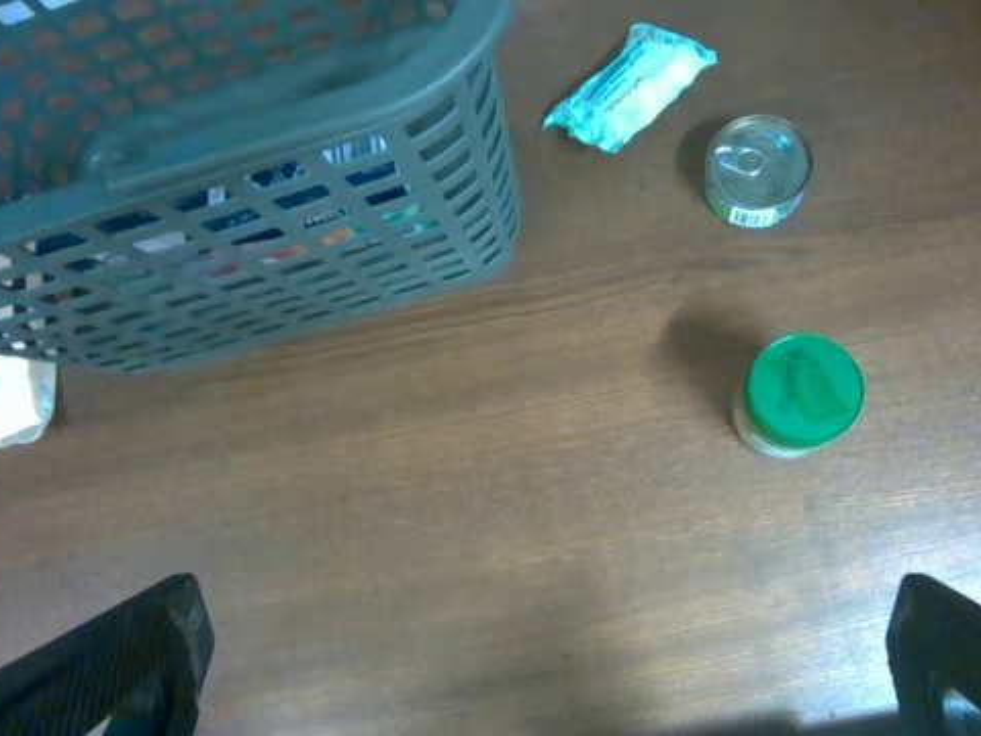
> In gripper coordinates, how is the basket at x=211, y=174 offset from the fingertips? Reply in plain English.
The basket at x=211, y=174 is 12.8 centimeters to the left, 3.4 centimeters up and 18.0 centimeters forward.
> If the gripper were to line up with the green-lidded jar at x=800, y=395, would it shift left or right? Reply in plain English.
Easy: right.
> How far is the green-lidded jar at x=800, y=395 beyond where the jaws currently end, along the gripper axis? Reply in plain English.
The green-lidded jar at x=800, y=395 is 27.3 centimeters ahead.
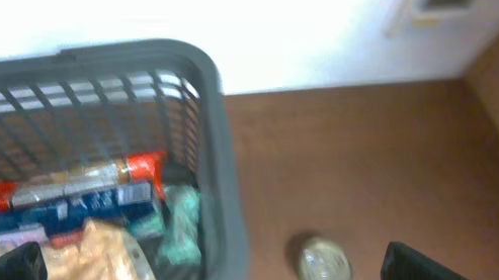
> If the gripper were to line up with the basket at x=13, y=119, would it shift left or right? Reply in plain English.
Easy: left.
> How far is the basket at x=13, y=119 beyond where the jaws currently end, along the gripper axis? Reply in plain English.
The basket at x=13, y=119 is 32.7 centimeters ahead.
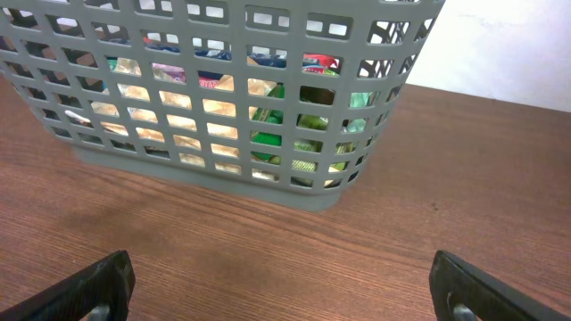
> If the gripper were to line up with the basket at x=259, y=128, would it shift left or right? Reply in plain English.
Easy: left.
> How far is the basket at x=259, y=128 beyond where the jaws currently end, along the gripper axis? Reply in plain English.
The basket at x=259, y=128 is 14.5 centimeters ahead.
